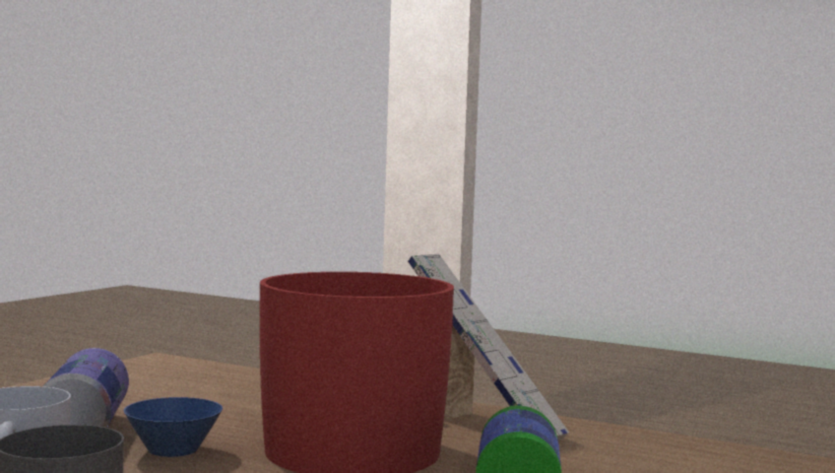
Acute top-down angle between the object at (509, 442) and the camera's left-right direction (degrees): 84
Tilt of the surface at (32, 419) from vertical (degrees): 1
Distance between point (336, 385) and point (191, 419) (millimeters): 180
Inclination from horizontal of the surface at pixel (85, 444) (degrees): 90
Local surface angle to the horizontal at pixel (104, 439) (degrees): 90
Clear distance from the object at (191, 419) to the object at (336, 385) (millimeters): 34
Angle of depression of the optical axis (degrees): 5
